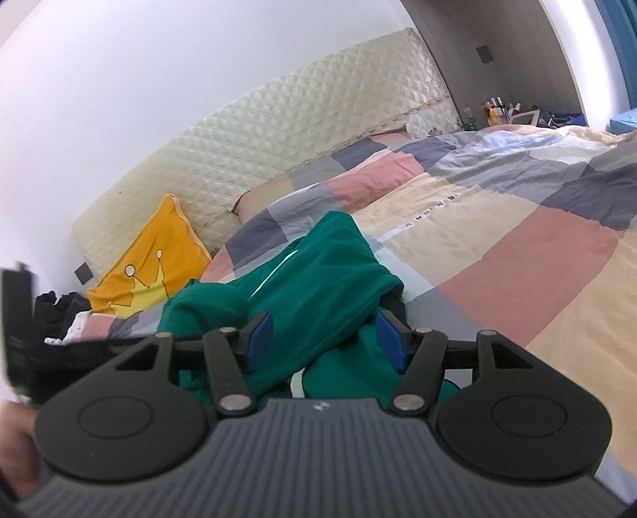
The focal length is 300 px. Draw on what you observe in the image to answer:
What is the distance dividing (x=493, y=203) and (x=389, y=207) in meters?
0.271

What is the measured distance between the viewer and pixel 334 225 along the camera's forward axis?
0.481 m

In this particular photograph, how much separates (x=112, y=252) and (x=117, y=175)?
34.0 centimetres

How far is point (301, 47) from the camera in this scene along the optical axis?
40.58 inches

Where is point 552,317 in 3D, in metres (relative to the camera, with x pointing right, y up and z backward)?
(0.228, -0.070, -0.222)

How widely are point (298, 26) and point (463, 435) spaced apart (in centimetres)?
137.3

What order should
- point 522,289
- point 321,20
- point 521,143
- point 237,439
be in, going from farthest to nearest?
1. point 321,20
2. point 521,143
3. point 522,289
4. point 237,439

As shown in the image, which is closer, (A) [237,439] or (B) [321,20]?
(A) [237,439]

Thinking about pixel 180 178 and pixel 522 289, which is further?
pixel 180 178

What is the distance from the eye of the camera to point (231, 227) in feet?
3.612

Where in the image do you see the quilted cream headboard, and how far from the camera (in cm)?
(303, 132), 106.1 cm

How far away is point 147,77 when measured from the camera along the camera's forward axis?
965 mm

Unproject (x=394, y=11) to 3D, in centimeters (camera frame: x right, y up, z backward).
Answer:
(33.2, 109.6, -102.1)

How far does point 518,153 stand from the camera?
55.7 centimetres

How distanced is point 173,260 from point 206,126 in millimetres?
529

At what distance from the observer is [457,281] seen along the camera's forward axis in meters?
0.367

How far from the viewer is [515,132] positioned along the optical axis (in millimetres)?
709

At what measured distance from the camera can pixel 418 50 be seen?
103.0 cm
